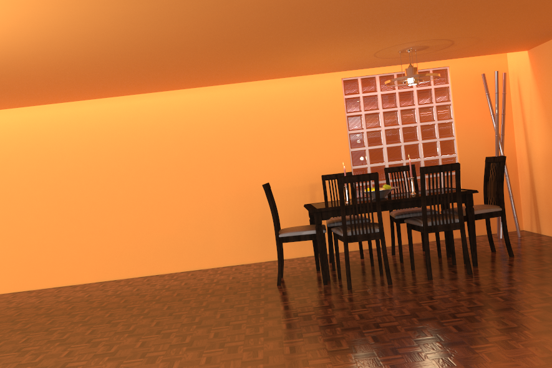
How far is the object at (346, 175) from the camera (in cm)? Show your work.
Edges: (343, 162), (345, 199)
Physical size ≈ 29.1 cm
Size in the image = √((345 - 343)² + (199 - 162)²) = 37 px
Focal length ≈ 550 px
Depth = focal length × physical size / size in the image = 550 × 29.1 / 37 = 432.6 cm
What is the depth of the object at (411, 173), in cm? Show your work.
Edges: (409, 155), (413, 196)
Physical size ≈ 33.1 cm
Size in the image = √((413 - 409)² + (196 - 155)²) = 41 px
Depth = focal length × physical size / size in the image = 550 × 33.1 / 41 = 444.0 cm
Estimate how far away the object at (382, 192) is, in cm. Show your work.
Edges: (367, 193), (393, 188)
Physical size ≈ 21.3 cm
Size in the image = √((393 - 367)² + (193 - 188)²) = 26 px
Depth = focal length × physical size / size in the image = 550 × 21.3 / 26 = 450.6 cm
